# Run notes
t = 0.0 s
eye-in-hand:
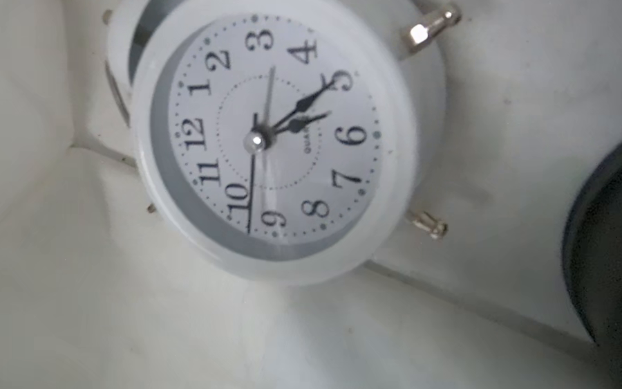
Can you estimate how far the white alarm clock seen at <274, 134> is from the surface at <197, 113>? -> 2.4 cm
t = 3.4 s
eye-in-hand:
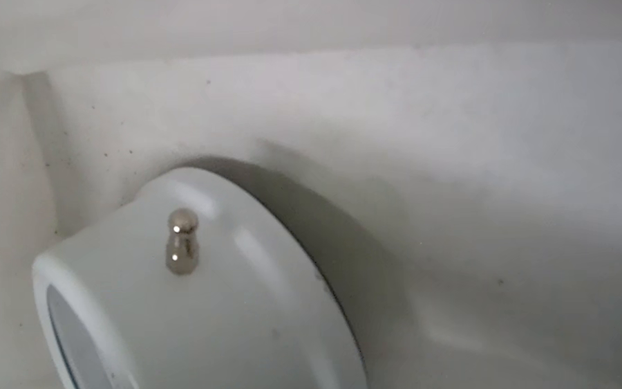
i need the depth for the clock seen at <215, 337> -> 9.5 cm
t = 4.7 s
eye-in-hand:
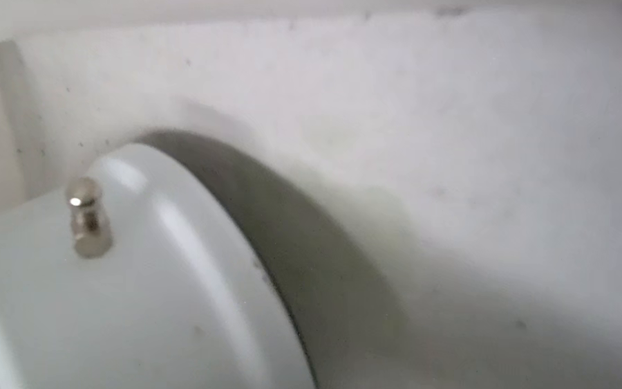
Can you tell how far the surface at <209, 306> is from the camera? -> 8.1 cm
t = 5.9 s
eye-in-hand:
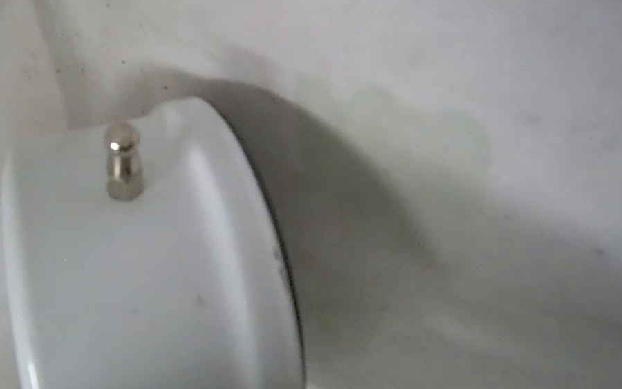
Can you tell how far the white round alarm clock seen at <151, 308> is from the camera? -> 7.5 cm
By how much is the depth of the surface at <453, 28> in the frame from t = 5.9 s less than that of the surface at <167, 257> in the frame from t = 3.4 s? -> 3.8 cm
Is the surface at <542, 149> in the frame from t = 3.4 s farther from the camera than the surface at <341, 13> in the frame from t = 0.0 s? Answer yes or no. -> No
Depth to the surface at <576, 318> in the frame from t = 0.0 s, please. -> 16.7 cm
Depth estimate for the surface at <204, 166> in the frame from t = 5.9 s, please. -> 7.9 cm
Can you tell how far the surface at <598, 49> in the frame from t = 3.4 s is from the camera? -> 6.9 cm
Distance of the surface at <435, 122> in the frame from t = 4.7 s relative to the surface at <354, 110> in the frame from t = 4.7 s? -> 1.2 cm
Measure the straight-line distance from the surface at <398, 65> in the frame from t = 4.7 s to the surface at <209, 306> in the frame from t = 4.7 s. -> 4.8 cm
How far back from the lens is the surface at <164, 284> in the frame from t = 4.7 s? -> 8.0 cm
